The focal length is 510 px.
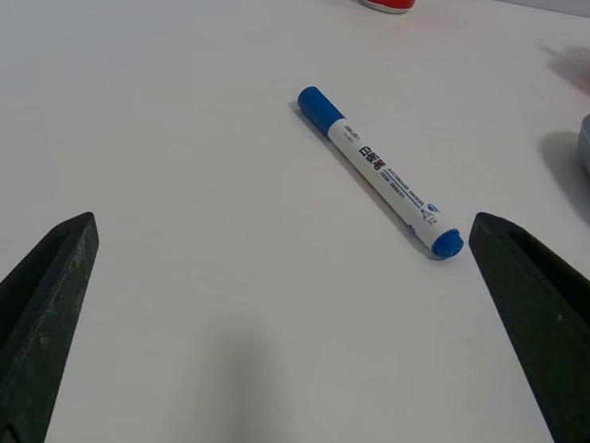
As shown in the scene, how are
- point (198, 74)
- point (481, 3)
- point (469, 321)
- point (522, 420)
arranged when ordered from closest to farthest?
point (522, 420), point (469, 321), point (198, 74), point (481, 3)

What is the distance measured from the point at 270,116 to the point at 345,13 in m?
0.21

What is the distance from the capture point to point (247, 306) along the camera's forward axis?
0.21 m

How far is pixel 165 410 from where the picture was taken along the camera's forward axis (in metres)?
0.17

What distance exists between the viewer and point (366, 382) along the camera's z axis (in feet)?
0.66

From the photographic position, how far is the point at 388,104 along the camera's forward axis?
1.224 ft

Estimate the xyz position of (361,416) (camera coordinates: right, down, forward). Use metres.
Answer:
(0.024, 0.072, 0.189)

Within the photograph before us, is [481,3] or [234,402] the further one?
[481,3]

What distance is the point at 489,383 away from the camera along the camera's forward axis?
8.39 inches

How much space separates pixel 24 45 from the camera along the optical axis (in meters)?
0.34

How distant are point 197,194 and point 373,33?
0.28 meters

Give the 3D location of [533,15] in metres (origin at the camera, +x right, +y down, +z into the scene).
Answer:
(0.256, -0.222, 0.588)

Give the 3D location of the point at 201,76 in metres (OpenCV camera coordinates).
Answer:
(-0.066, -0.100, 0.351)

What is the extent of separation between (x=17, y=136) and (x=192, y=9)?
223 millimetres

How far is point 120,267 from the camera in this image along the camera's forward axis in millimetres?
215

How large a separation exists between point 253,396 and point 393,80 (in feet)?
0.95

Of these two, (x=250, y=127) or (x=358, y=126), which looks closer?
(x=250, y=127)

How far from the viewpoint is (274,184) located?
0.917 ft

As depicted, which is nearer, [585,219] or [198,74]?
[585,219]

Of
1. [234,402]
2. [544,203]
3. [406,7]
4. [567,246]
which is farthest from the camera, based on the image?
[406,7]

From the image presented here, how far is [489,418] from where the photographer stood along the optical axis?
0.658 ft

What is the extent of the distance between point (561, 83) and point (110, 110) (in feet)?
1.23

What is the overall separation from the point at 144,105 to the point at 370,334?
0.20m
